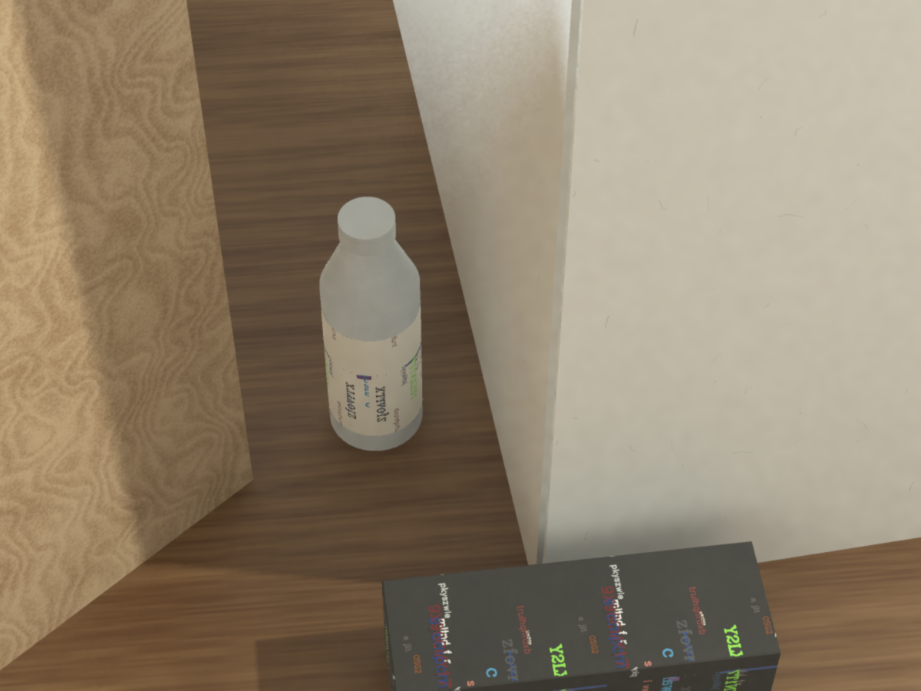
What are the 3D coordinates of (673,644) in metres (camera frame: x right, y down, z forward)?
(0.106, 0.149, 0.985)

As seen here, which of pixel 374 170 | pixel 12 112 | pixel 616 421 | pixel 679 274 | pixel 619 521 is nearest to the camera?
pixel 12 112

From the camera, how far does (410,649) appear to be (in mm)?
983

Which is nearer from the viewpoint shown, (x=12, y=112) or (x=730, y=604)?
(x=12, y=112)

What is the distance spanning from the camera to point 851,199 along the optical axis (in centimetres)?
86.4

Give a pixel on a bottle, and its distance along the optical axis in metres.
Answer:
[371, 330], 1.055 metres

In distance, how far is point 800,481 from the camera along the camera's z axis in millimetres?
1037

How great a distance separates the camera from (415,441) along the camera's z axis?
114.6cm

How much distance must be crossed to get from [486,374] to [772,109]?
0.382 meters

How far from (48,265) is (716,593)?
373 mm

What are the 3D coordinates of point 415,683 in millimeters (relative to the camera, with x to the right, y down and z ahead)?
(-22, 166, 971)

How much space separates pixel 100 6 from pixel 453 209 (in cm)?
42.2

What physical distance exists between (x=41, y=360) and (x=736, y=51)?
0.357 meters

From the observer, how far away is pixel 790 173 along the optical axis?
84.3 cm

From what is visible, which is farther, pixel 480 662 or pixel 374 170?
pixel 374 170

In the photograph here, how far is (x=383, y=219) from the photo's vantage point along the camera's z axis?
1.024 meters

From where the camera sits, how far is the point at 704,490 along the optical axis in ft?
3.371

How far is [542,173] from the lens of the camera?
0.868 metres
